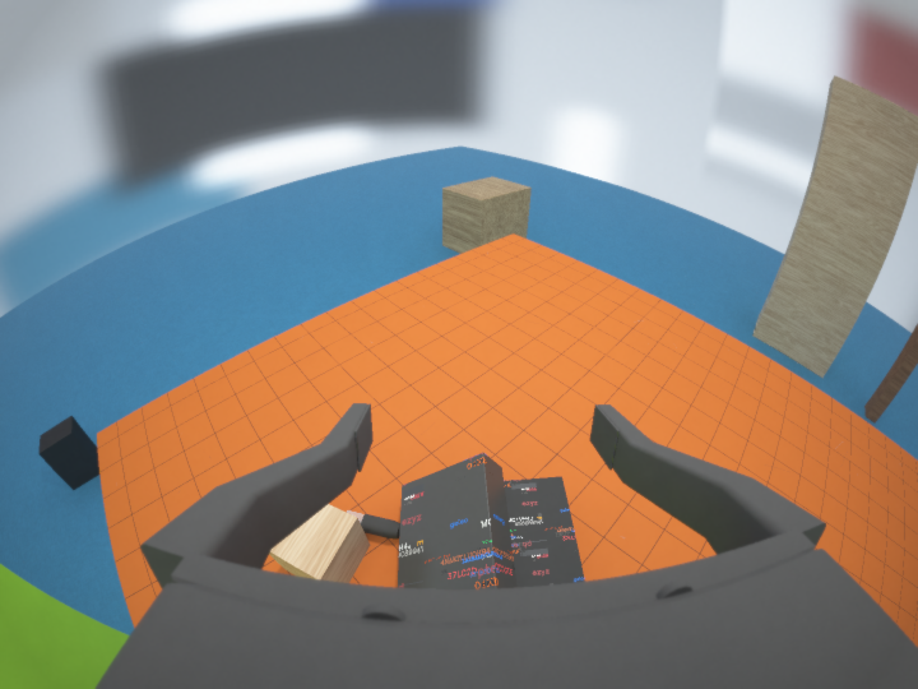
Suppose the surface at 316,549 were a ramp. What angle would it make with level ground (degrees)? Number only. 0
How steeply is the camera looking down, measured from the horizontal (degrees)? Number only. 39
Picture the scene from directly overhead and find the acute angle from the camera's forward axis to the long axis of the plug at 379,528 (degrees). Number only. 80
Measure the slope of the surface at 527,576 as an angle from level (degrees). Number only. 0
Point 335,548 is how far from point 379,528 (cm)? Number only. 5
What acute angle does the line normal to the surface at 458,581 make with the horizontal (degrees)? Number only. 54
